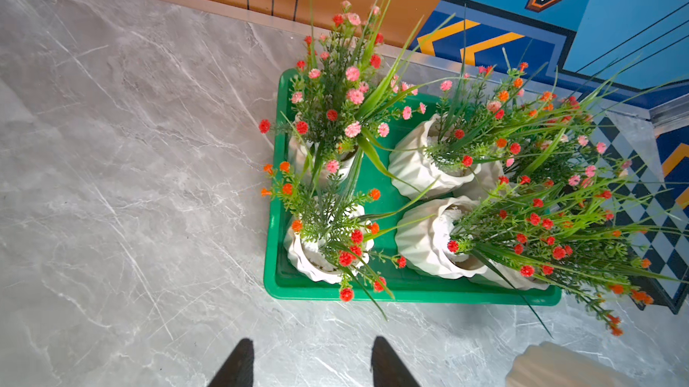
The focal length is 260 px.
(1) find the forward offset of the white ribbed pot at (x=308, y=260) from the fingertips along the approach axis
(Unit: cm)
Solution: Around 13.9 centimetres
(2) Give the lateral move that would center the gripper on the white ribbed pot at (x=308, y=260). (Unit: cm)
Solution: Left by 0.7 centimetres
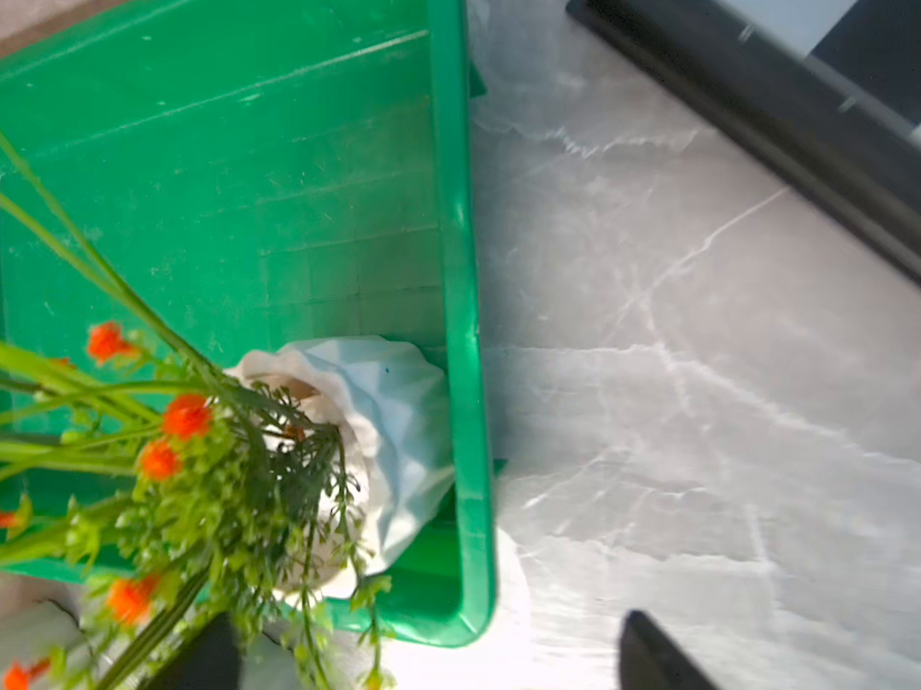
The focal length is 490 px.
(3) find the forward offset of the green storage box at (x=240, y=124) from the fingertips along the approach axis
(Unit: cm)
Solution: Around 22.7 centimetres
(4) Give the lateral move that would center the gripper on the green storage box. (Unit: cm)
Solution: Left by 10.3 centimetres
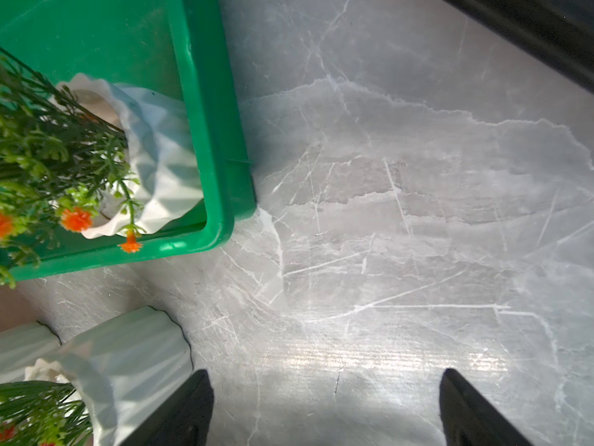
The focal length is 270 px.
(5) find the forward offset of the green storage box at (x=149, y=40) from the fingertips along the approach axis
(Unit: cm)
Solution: Around 20.2 centimetres
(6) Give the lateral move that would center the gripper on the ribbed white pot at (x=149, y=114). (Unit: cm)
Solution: Left by 9.9 centimetres
